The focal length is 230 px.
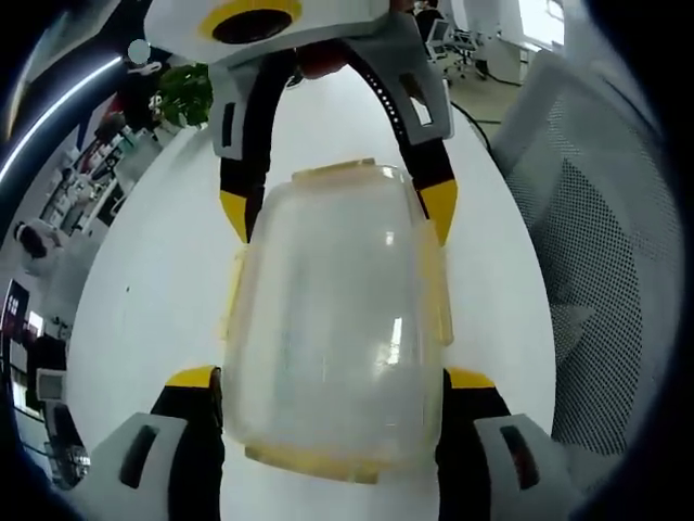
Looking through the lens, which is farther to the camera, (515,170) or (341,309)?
(515,170)

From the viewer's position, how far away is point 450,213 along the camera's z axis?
115 millimetres

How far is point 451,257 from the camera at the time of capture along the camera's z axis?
17.5cm

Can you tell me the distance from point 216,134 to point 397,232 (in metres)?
0.141

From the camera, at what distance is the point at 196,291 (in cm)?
24.3

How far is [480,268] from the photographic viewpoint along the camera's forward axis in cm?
16.3

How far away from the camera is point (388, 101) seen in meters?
0.086

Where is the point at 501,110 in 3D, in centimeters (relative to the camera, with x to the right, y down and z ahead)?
(162.9, -156.3, 152.4)

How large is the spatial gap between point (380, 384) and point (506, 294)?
0.120 metres

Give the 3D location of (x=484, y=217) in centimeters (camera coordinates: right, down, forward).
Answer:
(13.3, -4.2, 18.3)

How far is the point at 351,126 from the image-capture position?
31.8 cm

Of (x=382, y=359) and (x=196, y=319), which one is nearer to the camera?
(x=382, y=359)

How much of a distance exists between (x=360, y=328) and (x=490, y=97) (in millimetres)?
3001

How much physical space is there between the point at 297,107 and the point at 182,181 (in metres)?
0.339

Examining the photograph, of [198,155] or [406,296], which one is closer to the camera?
[406,296]

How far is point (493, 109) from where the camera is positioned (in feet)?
5.099

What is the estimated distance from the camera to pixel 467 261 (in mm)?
170

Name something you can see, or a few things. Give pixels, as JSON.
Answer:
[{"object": "white table", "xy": [141, 293]}, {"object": "potted plant", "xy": [182, 92]}, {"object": "clear food container", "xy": [331, 347]}]
